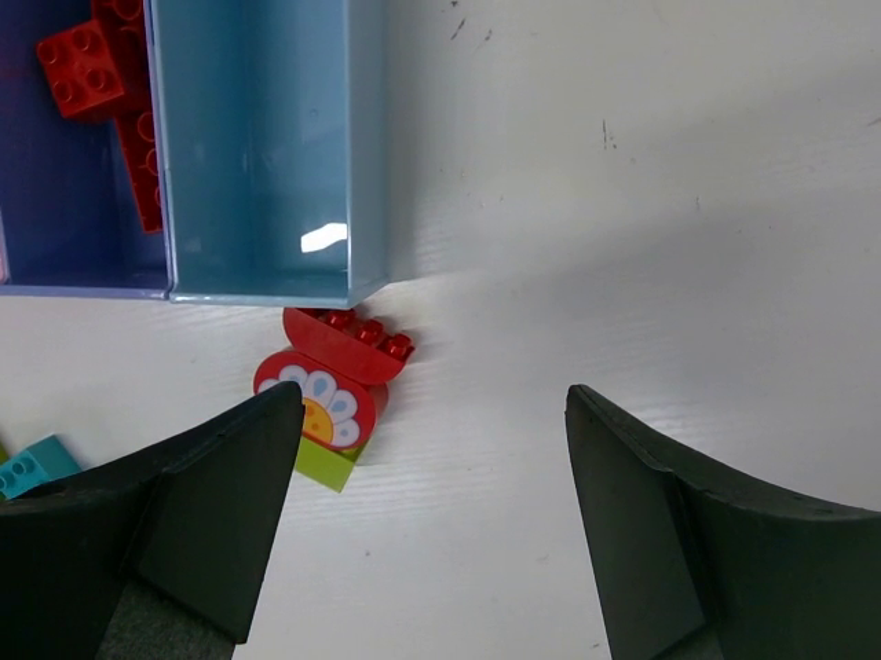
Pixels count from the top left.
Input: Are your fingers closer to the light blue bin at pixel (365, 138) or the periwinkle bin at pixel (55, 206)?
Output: The light blue bin
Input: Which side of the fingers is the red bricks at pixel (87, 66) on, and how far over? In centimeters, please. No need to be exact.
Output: 15cm left
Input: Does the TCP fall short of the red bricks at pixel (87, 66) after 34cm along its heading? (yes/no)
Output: No
